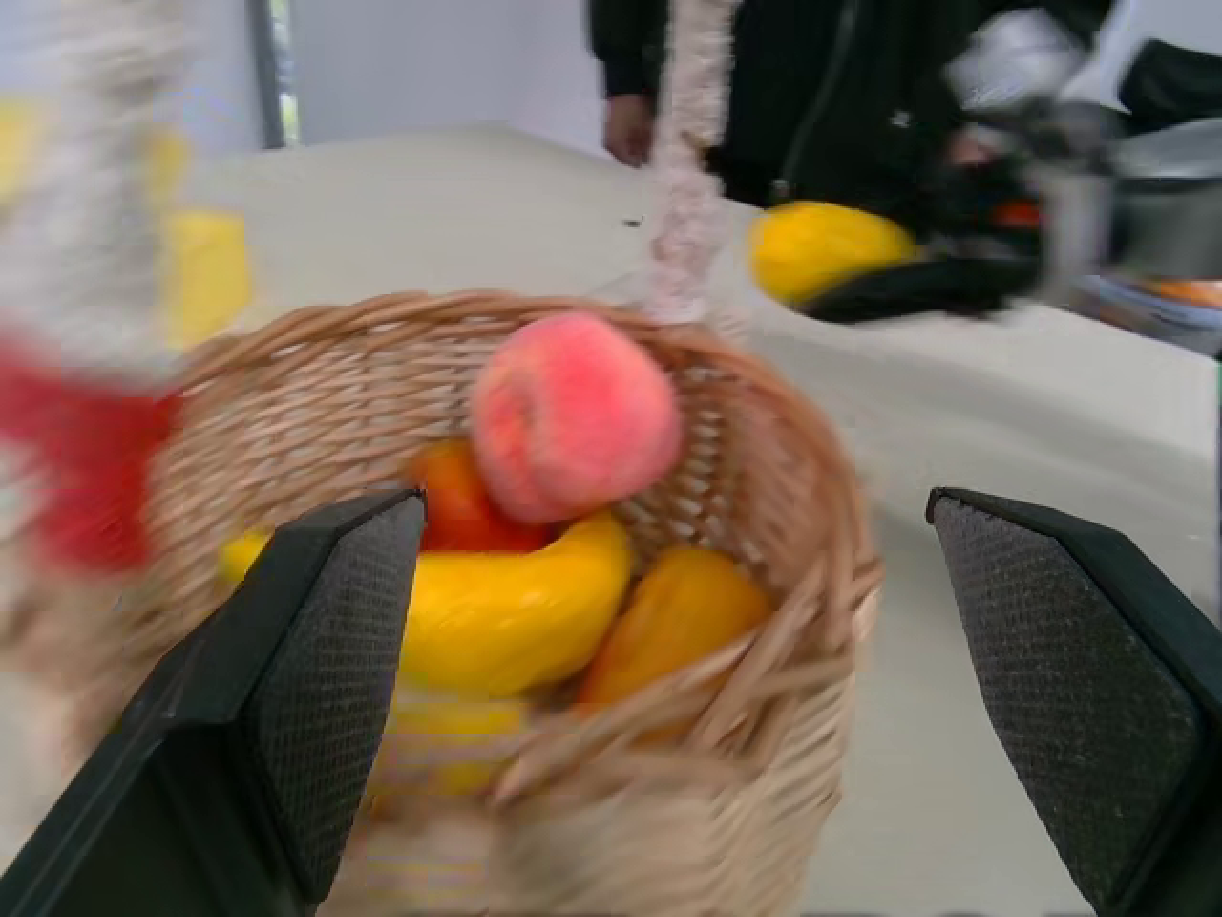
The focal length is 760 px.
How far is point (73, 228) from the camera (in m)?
0.088
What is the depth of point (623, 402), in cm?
22.2
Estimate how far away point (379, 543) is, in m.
0.087
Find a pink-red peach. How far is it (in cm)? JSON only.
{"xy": [575, 409], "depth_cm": 21.9}
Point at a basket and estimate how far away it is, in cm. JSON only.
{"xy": [308, 409], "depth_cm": 25.3}
